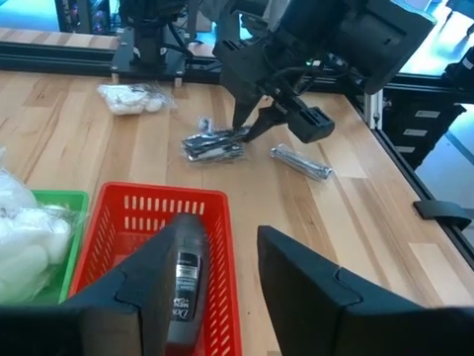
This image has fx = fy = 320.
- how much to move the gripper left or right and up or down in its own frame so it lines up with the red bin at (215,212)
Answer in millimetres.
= 10 right; 72 down
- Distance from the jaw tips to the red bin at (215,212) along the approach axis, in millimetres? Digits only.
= 171
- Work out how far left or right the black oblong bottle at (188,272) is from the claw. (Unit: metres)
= 0.014 left
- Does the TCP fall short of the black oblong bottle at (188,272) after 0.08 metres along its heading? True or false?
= true
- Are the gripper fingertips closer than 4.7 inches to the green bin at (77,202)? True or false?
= false
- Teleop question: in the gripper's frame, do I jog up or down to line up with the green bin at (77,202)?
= down
